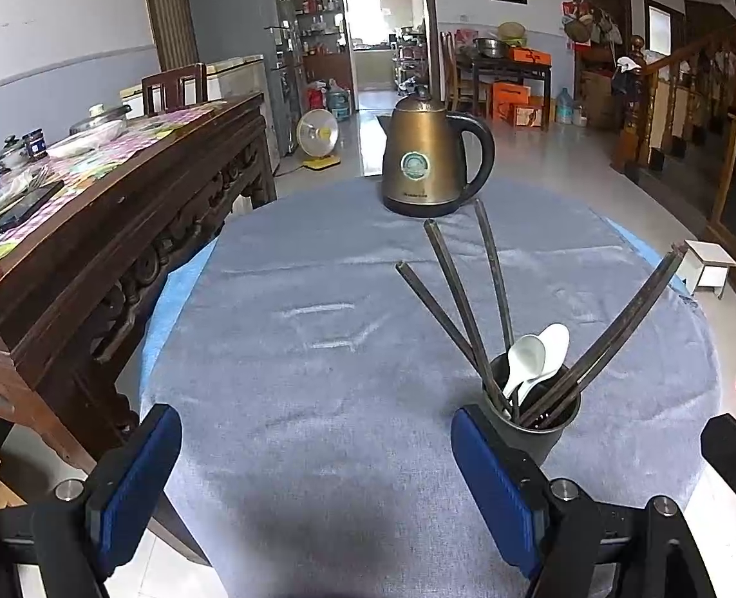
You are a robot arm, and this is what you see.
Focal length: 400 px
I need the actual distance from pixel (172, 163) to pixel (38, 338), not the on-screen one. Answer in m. About 0.37 metres
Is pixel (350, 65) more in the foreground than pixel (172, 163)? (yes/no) No
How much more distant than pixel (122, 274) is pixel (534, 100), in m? About 3.24 metres
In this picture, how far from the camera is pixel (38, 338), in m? About 0.29 metres
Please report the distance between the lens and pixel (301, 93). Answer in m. About 3.37 metres
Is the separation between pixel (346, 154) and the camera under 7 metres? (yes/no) Yes
